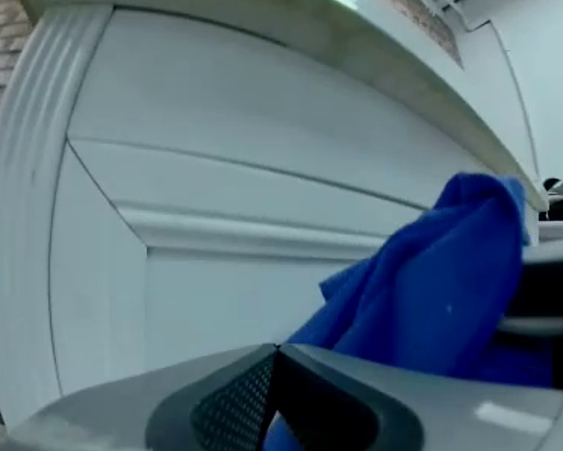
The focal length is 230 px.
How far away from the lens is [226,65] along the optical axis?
0.11 m

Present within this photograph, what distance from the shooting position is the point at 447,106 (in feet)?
0.56

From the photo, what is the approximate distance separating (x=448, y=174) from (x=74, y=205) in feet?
0.97

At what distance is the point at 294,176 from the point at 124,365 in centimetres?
13.7

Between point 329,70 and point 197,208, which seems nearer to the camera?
point 197,208

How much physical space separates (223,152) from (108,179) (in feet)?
0.19

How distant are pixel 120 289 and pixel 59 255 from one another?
0.110ft

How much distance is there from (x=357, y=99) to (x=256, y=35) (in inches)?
3.28

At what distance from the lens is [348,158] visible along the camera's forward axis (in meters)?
0.15

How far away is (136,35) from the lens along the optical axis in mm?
91

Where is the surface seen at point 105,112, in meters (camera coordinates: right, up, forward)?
(-0.086, 0.056, 0.087)

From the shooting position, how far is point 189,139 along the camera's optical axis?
105mm

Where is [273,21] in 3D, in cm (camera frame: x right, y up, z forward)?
(-0.4, 12.4, 11.2)

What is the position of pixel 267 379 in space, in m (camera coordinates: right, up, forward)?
(-0.006, -0.069, 0.091)

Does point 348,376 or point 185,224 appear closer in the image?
point 348,376

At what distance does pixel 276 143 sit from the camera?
125 millimetres

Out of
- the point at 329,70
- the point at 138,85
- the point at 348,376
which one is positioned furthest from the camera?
the point at 329,70

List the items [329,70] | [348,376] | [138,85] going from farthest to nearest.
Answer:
[329,70] → [138,85] → [348,376]

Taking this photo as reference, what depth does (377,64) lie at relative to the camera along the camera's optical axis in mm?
139

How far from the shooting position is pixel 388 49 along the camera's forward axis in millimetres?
124

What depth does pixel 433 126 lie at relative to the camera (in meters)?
0.20

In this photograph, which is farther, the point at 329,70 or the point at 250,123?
the point at 329,70

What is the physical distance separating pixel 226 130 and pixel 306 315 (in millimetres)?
117
